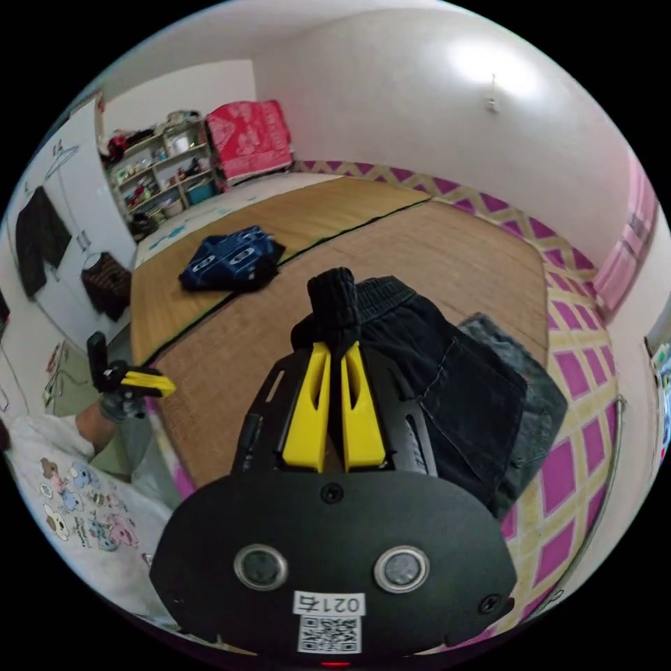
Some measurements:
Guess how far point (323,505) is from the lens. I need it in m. Point (323,505) sits about 0.042m away.
